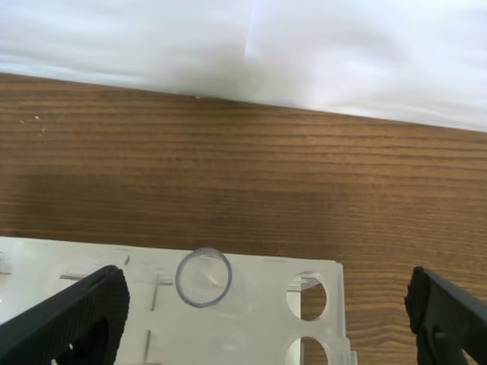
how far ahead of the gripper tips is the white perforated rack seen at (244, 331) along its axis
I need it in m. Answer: 0.014 m.
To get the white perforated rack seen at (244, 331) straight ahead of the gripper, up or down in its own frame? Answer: Down.
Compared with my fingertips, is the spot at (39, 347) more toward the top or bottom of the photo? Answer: Bottom.
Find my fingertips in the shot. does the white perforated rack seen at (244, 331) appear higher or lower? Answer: Lower.
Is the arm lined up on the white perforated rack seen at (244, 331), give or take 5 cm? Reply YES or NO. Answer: YES.
